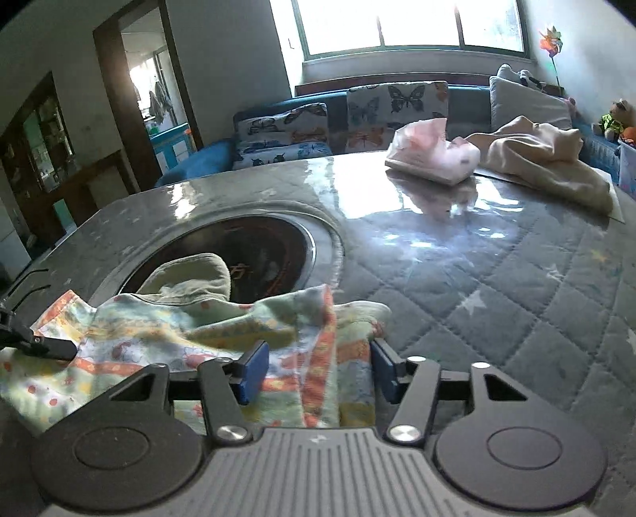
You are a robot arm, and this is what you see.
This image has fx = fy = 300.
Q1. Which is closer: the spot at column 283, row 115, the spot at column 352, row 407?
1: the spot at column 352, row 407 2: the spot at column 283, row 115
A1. 1: the spot at column 352, row 407

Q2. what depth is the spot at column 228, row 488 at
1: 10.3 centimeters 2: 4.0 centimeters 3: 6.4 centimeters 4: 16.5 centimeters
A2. 2: 4.0 centimeters

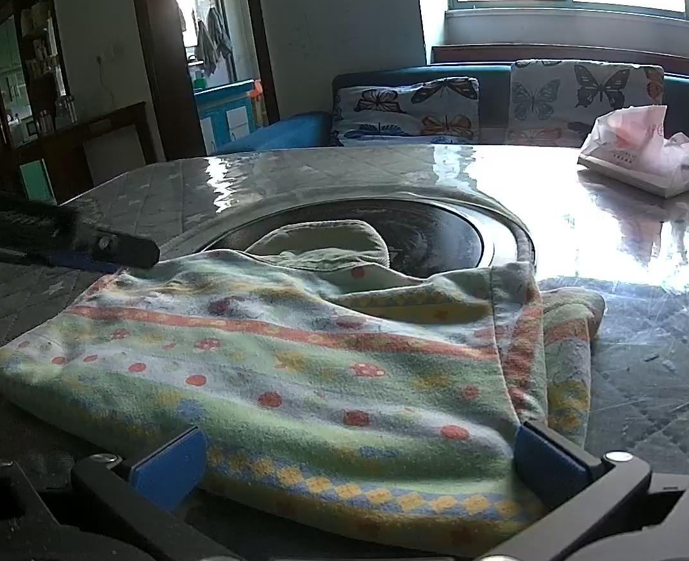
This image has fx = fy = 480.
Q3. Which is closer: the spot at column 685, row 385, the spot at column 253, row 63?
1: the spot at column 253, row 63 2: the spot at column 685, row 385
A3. 2: the spot at column 685, row 385

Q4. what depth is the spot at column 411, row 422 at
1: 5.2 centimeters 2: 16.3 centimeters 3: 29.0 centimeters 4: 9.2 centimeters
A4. 2: 16.3 centimeters

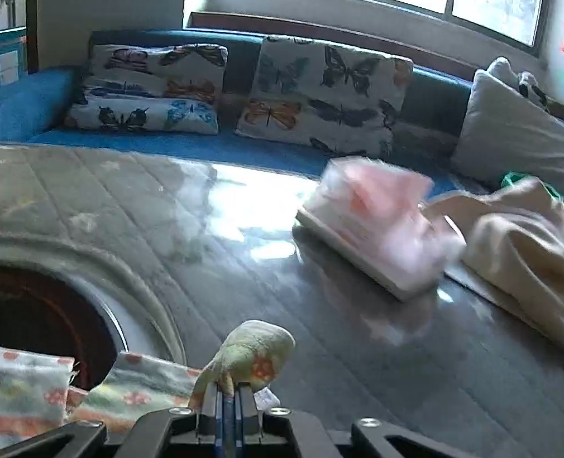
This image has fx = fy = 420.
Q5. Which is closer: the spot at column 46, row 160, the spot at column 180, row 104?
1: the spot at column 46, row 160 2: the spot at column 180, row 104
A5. 1: the spot at column 46, row 160

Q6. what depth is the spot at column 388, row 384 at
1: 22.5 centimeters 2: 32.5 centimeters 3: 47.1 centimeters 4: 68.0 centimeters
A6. 1: 22.5 centimeters

